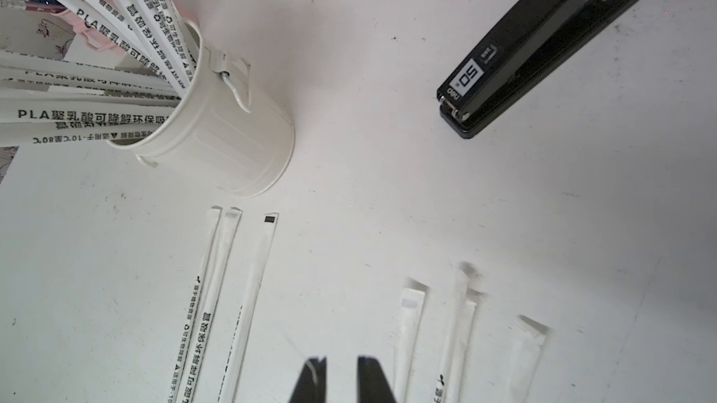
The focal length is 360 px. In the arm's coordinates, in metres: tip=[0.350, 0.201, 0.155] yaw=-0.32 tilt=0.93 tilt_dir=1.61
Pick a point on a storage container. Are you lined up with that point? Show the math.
Storage container: at (228, 132)
Where the gripper would land if lowered straight down: (437, 350)
Gap right in the image ≈ -0.118 m
Gap up in the image ≈ 0.130 m
Image right, in the arm's axes = (cos(yaw), sin(yaw)) = (cos(-0.32), sin(-0.32)) = (0.949, -0.315)
Image up, in the arm's axes = (-sin(yaw), cos(yaw)) = (0.315, 0.949)
Move = gap right * image right + gap up * image up = -0.118 * (0.949, -0.315) + 0.130 * (0.315, 0.949) = (-0.071, 0.161) m
Target = tip + move = (0.350, 0.201) + (-0.071, 0.161) = (0.279, 0.362) m
Length of the move = sqrt((-0.071)^2 + 0.161^2) = 0.176 m
Lined up (within 0.02 m)? 0.176 >= 0.02, so no
